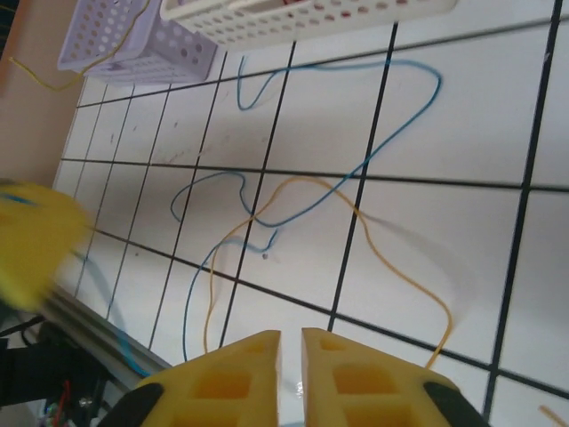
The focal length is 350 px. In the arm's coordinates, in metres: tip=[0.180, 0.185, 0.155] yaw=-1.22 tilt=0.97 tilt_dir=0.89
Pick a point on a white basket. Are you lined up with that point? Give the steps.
White basket: at (237, 24)
Where the gripper would land if lowered straight down: (440, 336)
Gap right in the image ≈ -0.120 m
Gap up in the image ≈ 0.269 m
Image right, in the arm's axes = (cos(yaw), sin(yaw)) = (cos(-1.22), sin(-1.22)) = (0.344, -0.939)
Image up, in the arm's axes = (-sin(yaw), cos(yaw)) = (0.939, 0.344)
Move = gap right · image right + gap up · image up = -0.120 · (0.344, -0.939) + 0.269 · (0.939, 0.344) = (0.211, 0.205) m
Goal = tip + move = (0.180, 0.185) + (0.211, 0.205) = (0.391, 0.390) m
Length of the move = √(0.211² + 0.205²) = 0.294 m
Lined up (within 0.02 m)? 0.294 ≥ 0.02, so no
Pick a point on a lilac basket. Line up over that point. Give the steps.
Lilac basket: at (161, 52)
Where the gripper would land if lowered straight down: (440, 336)
Gap right in the image ≈ -0.209 m
Gap up in the image ≈ 0.275 m
Image right, in the arm's axes = (cos(yaw), sin(yaw)) = (cos(-1.22), sin(-1.22)) = (0.344, -0.939)
Image up, in the arm's axes = (-sin(yaw), cos(yaw)) = (0.939, 0.344)
Move = gap right · image right + gap up · image up = -0.209 · (0.344, -0.939) + 0.275 · (0.939, 0.344) = (0.186, 0.291) m
Goal = tip + move = (0.180, 0.185) + (0.186, 0.291) = (0.366, 0.476) m
Length of the move = √(0.186² + 0.291²) = 0.345 m
Lined up before the move (within 0.02 m)? 0.345 ≥ 0.02, so no
